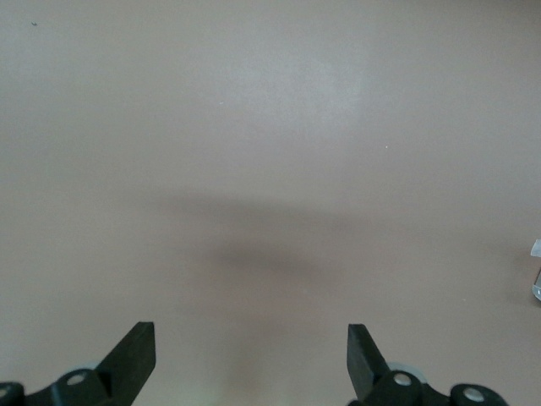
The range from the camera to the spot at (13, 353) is 62.2 centimeters.
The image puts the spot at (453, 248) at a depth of 55.9 centimeters.
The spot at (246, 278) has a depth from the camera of 58.1 centimeters.
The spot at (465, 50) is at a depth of 49.8 centimeters.
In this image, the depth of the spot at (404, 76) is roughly 50.8 centimeters.
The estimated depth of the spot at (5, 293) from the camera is 59.9 centimeters.
